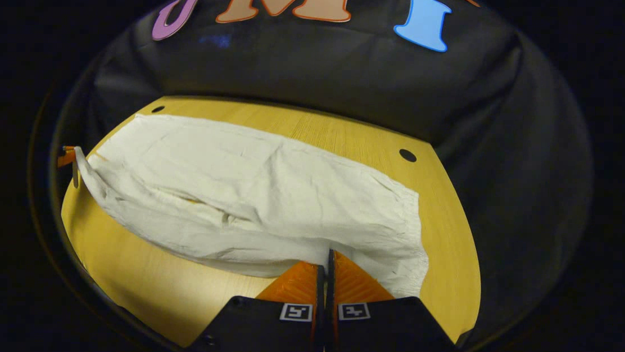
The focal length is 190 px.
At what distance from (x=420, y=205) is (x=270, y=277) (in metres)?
0.291

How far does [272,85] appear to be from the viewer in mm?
447

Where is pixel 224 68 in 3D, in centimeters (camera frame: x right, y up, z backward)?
(-25.3, 33.9, -37.6)

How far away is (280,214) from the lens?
0.232 metres

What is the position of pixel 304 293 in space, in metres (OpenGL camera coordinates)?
(-0.006, -0.075, -0.082)

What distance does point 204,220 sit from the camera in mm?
200

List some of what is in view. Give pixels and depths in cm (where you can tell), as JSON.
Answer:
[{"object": "trousers", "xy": [255, 186], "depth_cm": 26.4}, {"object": "table", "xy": [148, 287]}]

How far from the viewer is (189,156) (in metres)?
0.284

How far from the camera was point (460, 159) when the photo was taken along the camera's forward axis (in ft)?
1.743

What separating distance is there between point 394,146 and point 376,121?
0.380 ft

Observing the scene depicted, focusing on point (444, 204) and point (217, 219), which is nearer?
point (217, 219)

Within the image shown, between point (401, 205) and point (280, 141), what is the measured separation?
10.51 inches

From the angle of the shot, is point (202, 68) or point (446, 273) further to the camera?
point (202, 68)

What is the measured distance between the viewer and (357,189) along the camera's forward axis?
0.289 metres

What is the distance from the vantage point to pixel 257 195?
251 mm

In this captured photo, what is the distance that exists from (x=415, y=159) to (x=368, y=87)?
25.8cm

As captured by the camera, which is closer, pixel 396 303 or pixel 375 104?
pixel 396 303

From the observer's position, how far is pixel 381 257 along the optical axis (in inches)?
7.68
